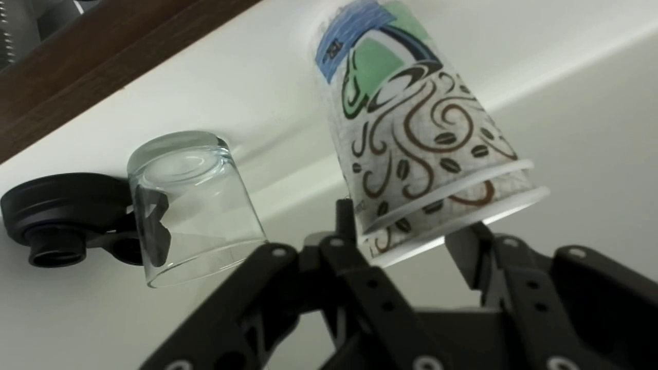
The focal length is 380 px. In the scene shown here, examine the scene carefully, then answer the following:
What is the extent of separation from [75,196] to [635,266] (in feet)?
1.556

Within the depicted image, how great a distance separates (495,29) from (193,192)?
0.793ft

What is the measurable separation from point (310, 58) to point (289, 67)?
0.057ft

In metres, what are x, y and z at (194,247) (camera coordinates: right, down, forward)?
(-0.082, 0.037, 0.226)

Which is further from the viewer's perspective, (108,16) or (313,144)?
(313,144)

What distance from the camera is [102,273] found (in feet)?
1.020

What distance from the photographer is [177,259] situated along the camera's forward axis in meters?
0.223

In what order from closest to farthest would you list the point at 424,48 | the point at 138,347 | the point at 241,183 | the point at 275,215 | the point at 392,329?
1. the point at 392,329
2. the point at 424,48
3. the point at 241,183
4. the point at 138,347
5. the point at 275,215

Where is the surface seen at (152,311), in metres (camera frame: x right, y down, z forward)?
(-0.163, 0.114, 0.343)

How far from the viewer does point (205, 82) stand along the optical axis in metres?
0.209

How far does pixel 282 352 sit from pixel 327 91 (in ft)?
1.214

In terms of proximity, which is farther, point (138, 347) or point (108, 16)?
point (138, 347)

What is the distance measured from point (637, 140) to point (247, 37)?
1.301ft

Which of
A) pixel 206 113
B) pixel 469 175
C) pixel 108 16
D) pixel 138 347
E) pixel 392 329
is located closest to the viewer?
pixel 392 329

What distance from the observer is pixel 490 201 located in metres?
0.126

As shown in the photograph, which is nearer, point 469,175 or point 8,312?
point 469,175

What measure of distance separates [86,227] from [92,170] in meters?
0.039

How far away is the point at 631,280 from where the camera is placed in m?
0.105

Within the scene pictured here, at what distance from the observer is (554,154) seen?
1.317 feet

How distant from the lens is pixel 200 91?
0.213 metres

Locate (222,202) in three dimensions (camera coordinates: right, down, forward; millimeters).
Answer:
(-72, 10, 248)

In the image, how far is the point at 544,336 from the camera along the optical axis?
7.6 centimetres

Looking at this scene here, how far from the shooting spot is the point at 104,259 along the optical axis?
318 mm
